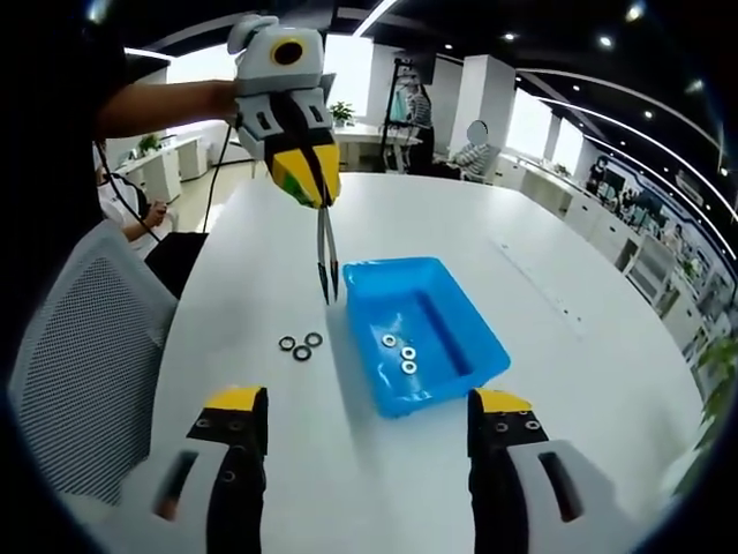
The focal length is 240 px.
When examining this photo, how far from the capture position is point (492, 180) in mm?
3035

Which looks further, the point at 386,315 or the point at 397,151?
the point at 397,151

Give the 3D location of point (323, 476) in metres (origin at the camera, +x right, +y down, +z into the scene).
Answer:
(-0.037, 0.152, 0.144)

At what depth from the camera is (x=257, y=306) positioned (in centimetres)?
27.5

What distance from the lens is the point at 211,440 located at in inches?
3.10

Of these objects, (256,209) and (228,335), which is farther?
(256,209)

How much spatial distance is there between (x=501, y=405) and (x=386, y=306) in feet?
0.644

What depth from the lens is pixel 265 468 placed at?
0.460ft

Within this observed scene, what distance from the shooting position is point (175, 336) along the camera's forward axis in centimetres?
21.7

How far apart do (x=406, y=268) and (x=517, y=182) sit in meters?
3.134

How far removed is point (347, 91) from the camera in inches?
122.12

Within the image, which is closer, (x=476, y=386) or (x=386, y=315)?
(x=476, y=386)

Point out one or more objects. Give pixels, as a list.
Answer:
- tweezers (329, 260)

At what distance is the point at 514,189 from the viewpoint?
8.464 feet

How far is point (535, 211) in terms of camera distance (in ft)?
2.513

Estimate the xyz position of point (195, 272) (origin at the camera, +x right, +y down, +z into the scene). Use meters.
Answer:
(-0.269, -0.014, 0.305)

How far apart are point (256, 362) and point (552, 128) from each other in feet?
20.503

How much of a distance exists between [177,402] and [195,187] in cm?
369.8
